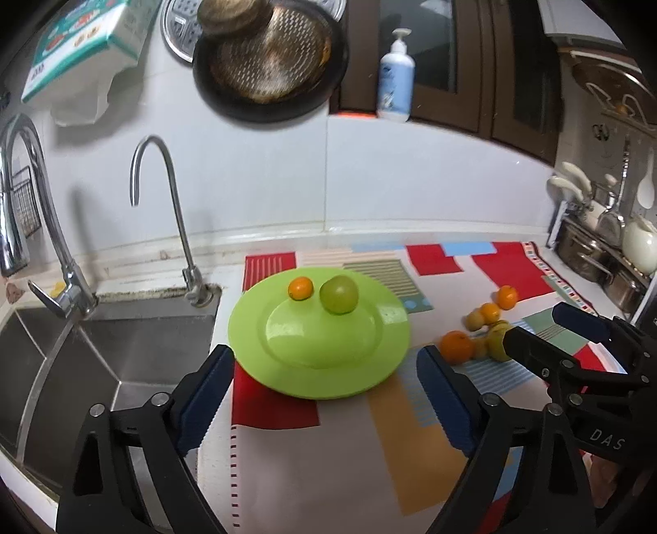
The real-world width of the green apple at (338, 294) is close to 5 cm.
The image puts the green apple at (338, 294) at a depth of 31 cm.
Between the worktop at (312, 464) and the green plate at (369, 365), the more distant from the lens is the green plate.
